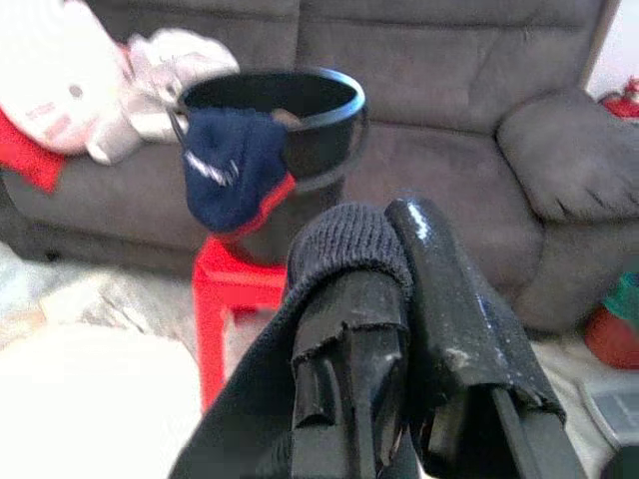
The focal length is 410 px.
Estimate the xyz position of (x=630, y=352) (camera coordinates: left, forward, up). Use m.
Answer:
(-0.778, 1.002, -0.297)

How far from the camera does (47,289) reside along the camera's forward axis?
1.251 metres

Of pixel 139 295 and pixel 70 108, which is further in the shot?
pixel 139 295

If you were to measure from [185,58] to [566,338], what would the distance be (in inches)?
50.25

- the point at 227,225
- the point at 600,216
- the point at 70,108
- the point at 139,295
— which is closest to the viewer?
the point at 227,225

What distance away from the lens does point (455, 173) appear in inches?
39.19

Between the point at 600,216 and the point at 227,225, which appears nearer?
the point at 227,225

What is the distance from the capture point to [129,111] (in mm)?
1026

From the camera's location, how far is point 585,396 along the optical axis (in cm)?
97.5

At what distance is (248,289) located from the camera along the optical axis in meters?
0.715

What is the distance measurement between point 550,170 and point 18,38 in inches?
49.20

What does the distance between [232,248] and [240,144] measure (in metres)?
0.230

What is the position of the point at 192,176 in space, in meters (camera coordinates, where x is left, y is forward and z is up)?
(0.163, 0.515, 0.074)

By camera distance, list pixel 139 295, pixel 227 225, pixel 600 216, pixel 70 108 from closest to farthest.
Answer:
pixel 227 225 < pixel 600 216 < pixel 70 108 < pixel 139 295

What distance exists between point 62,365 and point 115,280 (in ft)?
1.034

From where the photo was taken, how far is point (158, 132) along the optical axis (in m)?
1.057

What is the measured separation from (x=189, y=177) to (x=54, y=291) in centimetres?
100.8

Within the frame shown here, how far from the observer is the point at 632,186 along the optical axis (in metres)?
0.801

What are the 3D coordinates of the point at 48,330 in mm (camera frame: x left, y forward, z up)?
(762, 1126, -272)

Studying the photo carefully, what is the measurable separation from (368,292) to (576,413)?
1.182 m

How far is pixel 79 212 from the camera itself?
1.079m

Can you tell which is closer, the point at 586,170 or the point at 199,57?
the point at 586,170

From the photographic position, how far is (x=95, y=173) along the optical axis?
1.030 m
